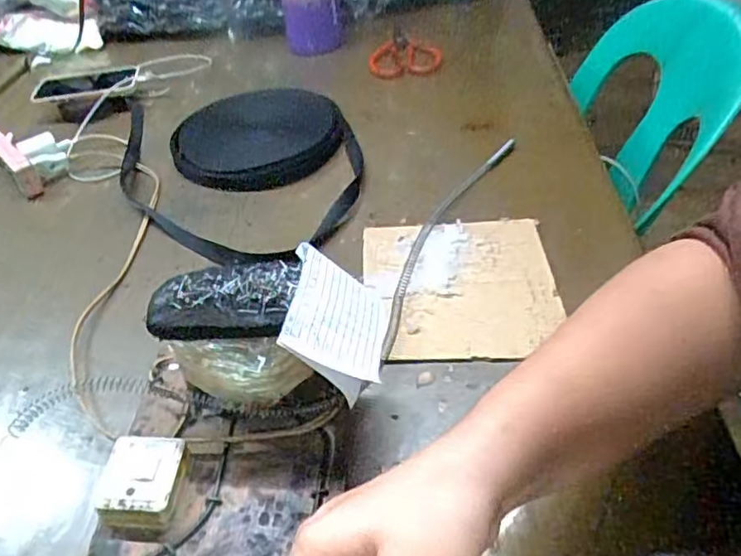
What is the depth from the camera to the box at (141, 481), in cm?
35.5
